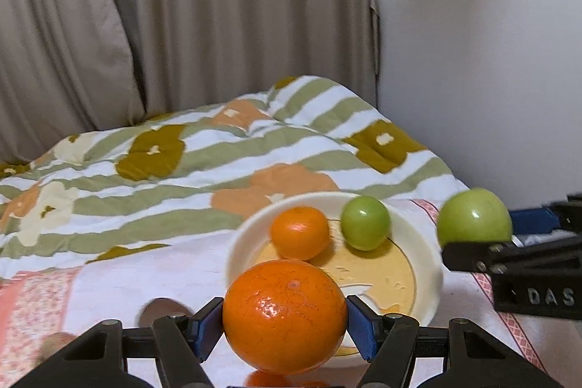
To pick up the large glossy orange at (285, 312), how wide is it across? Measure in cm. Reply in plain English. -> The large glossy orange at (285, 312): about 5 centimeters.
